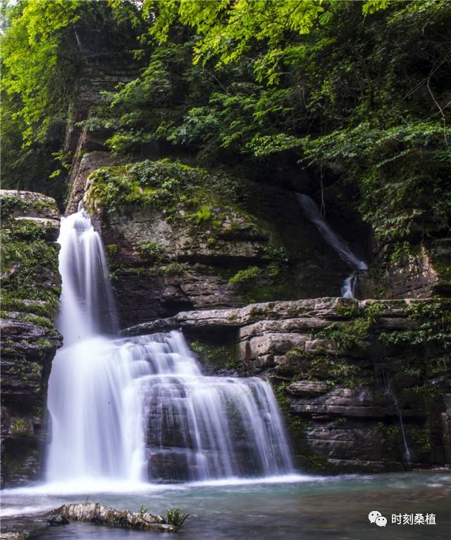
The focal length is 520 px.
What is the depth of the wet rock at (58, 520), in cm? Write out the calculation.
Edges: (46, 520), (68, 520)
Real span ~ 21.2 cm
Span in pixels = 68 - 46 = 22 px
Depth = focal length * real span / span in pixels = 520 * 21.2 / 22 = 501.1 cm
